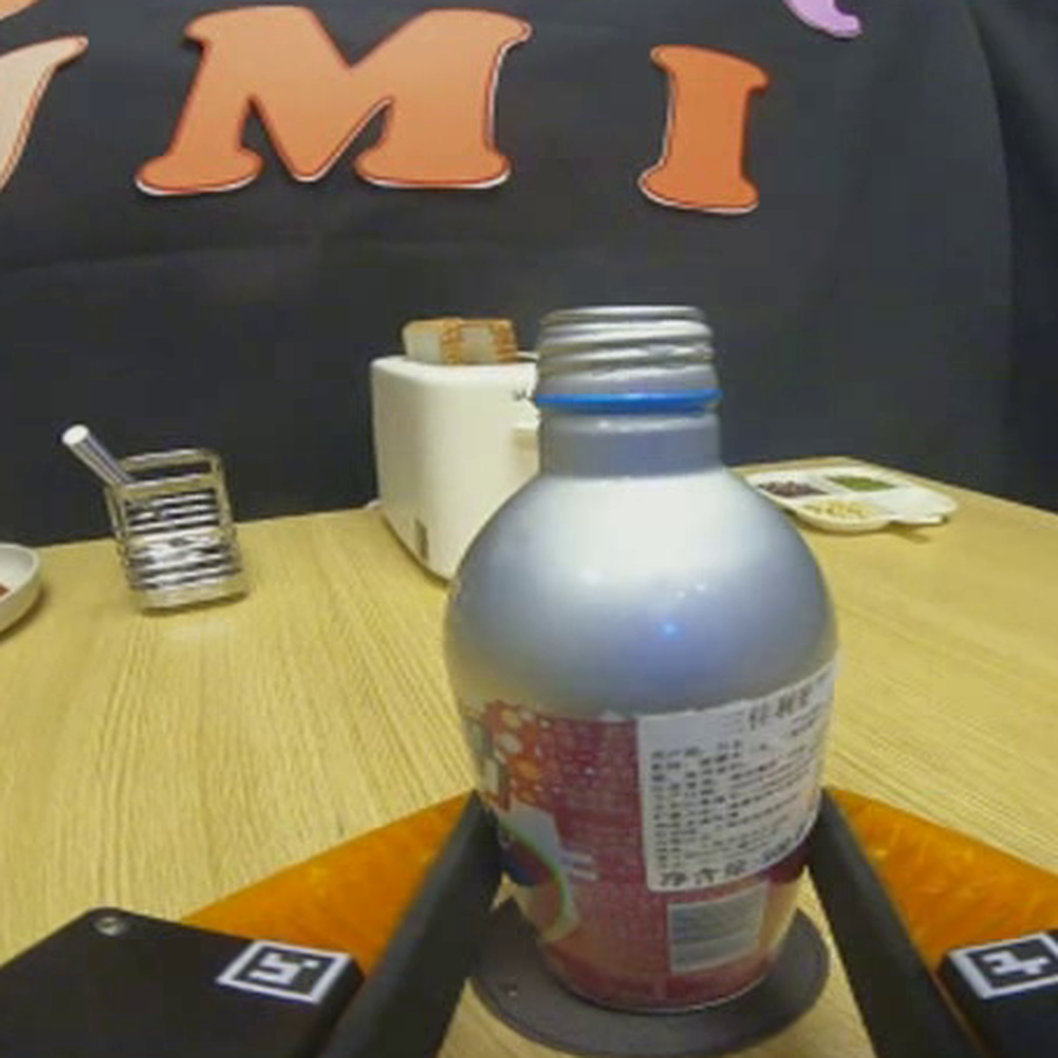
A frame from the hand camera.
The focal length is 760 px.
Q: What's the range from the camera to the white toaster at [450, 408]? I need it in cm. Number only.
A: 38.6
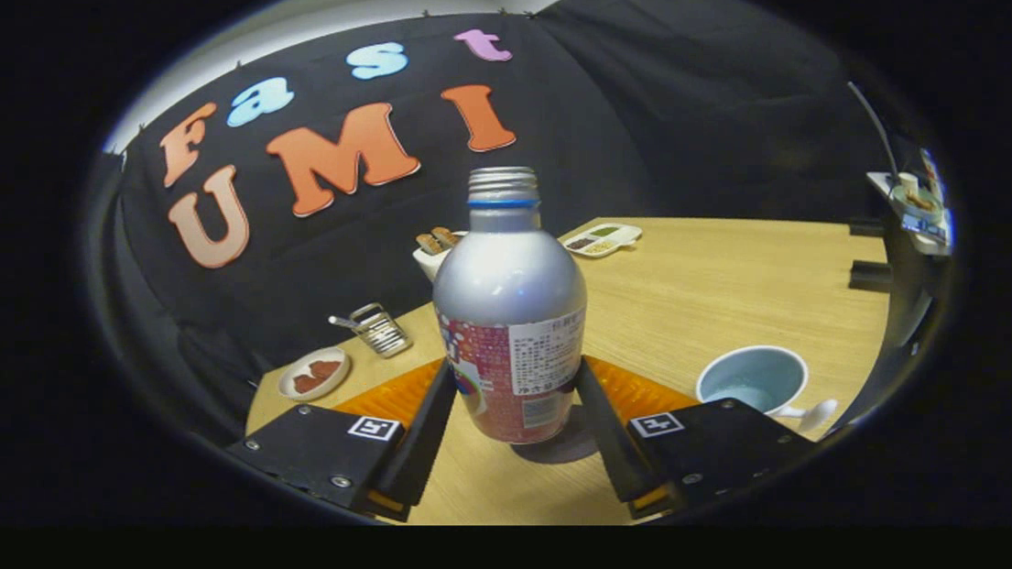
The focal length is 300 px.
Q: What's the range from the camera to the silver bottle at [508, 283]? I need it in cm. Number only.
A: 9.8
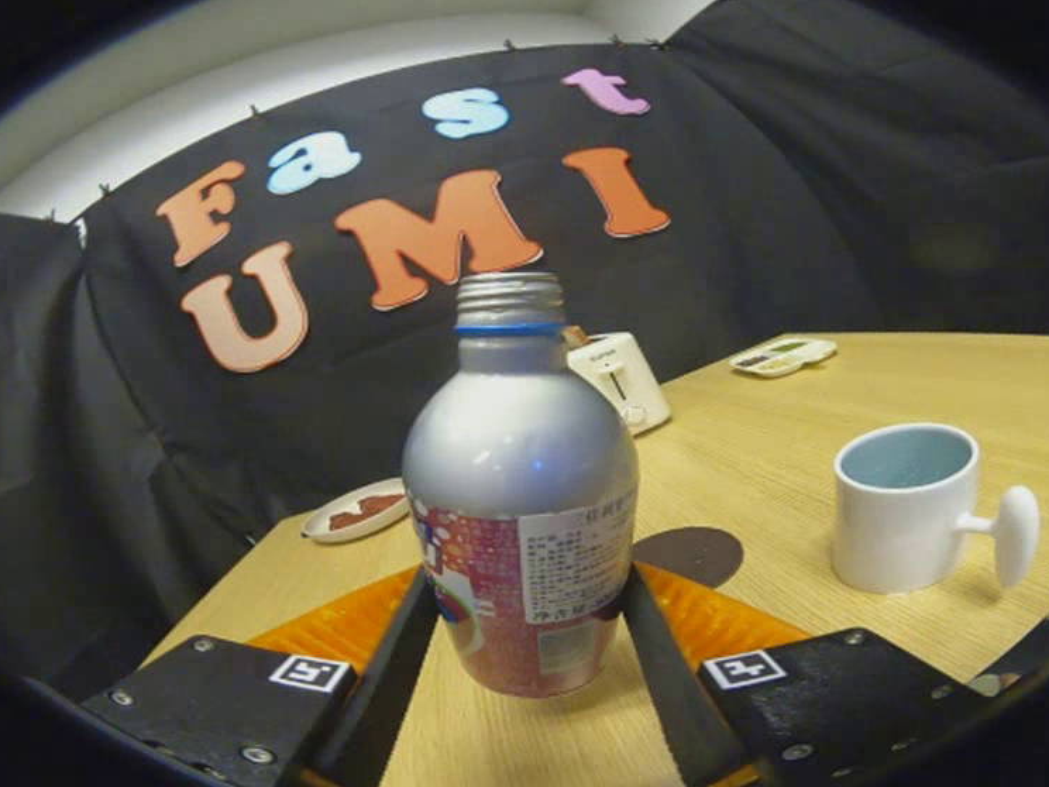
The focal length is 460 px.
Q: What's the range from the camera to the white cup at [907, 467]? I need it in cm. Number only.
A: 16.1
